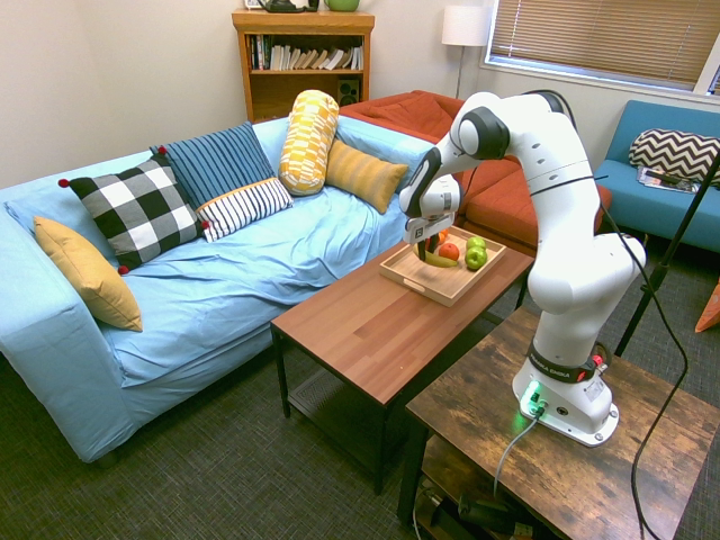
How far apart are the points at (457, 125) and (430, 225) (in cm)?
43.6
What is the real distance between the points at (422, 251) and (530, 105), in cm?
68.1
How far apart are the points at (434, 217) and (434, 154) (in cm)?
31.1
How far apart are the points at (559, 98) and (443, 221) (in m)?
0.61
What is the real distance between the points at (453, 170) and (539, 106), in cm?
26.8
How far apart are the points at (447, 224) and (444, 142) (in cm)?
42.4
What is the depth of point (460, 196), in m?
1.24
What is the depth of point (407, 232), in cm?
137.6
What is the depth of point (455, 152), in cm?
105.0
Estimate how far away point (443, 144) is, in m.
1.08
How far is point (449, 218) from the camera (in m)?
1.46
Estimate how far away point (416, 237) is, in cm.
139.2
